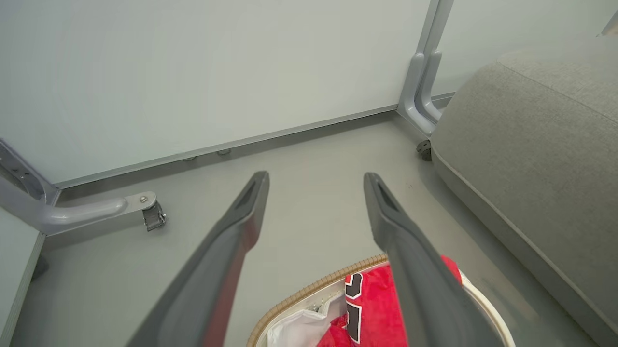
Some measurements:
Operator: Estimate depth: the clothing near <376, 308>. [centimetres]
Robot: 31 cm.
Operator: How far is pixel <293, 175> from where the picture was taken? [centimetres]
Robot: 64 cm.
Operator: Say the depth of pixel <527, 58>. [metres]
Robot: 0.39 m.
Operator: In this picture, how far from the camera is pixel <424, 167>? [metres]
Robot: 0.66 m.
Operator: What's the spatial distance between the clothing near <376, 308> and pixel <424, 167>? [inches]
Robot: 18 in.
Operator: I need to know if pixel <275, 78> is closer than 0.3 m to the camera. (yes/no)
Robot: No.
